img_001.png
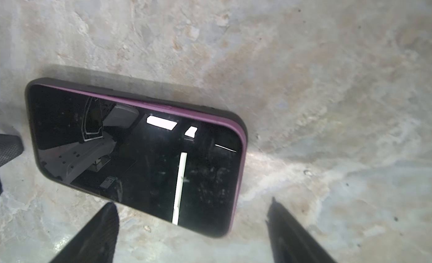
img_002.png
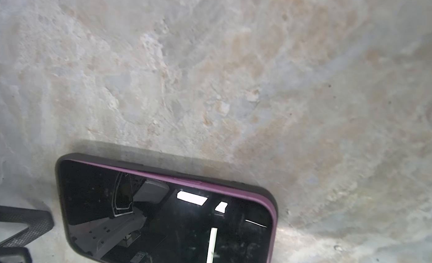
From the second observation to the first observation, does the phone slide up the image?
Yes.

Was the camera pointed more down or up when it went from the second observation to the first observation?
Down.

